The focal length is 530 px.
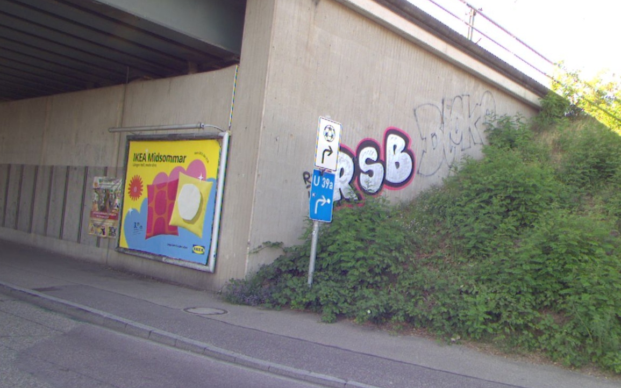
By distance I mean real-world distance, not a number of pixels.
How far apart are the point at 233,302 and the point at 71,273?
15.0 ft

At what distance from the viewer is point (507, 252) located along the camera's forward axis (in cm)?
909

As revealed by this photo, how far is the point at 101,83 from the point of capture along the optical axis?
16564mm

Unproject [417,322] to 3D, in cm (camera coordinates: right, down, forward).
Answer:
(172, 199, 827)

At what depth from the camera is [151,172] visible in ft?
42.1

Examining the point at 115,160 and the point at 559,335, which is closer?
the point at 559,335

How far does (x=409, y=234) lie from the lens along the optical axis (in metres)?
10.7

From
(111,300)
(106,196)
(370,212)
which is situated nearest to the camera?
(111,300)

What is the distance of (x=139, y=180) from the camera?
13.1 m

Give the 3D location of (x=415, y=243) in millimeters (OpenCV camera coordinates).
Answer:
(2220, 1008, 11003)

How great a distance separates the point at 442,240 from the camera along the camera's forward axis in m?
10.8

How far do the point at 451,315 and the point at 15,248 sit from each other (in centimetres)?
1385

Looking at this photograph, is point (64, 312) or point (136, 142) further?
point (136, 142)

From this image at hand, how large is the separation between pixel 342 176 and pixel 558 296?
5245 mm

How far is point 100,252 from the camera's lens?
14.3 m

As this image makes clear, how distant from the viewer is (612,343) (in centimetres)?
689

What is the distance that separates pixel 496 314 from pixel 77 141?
41.4 feet

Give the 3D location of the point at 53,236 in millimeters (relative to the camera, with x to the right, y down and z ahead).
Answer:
(-7324, 1218, 16216)

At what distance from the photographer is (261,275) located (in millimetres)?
10315

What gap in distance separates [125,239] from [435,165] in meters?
7.90

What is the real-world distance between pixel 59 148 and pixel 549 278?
14029 mm

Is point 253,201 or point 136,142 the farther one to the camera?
point 136,142

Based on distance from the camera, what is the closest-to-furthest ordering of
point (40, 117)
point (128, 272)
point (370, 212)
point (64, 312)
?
point (64, 312) → point (370, 212) → point (128, 272) → point (40, 117)
